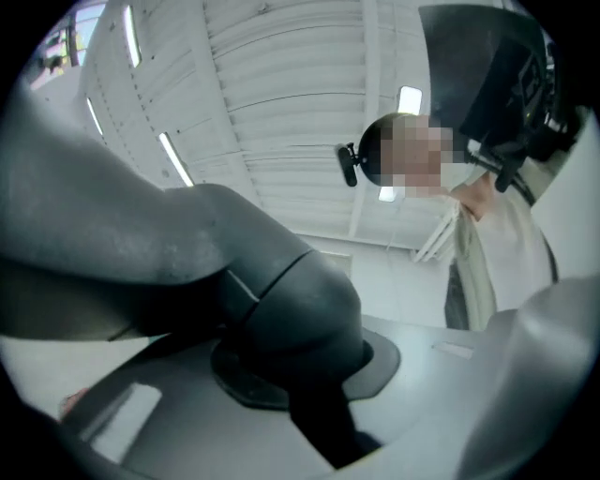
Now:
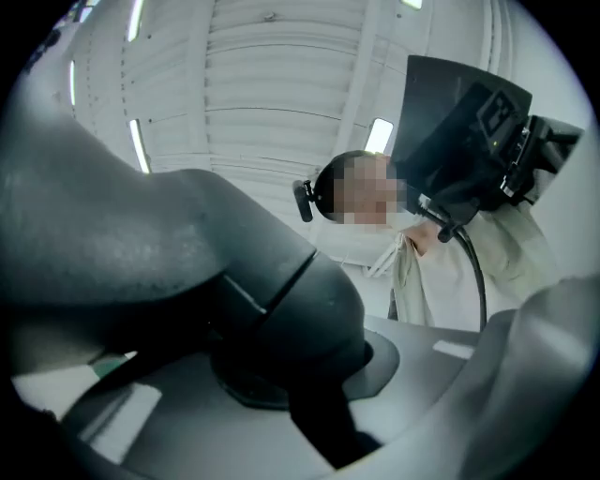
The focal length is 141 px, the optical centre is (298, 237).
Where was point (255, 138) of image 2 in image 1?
[282, 128]
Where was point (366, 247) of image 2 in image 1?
[412, 228]
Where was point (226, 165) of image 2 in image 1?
[259, 160]
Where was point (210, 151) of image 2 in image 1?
[241, 148]
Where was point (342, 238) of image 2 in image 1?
[385, 220]
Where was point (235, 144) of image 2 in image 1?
[264, 138]
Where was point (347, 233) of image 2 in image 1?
[391, 211]
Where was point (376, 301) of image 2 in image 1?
[424, 287]
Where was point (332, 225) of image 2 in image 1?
[373, 206]
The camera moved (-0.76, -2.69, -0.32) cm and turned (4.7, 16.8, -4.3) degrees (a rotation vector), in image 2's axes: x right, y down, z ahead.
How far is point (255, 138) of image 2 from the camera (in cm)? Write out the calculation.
In image 1: (282, 128)
Lens distortion: too large to triangulate
Estimated depth ≈ 140.3 cm
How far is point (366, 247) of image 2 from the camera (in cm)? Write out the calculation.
In image 1: (412, 228)
Lens distortion: too large to triangulate
Estimated depth ≈ 233.6 cm
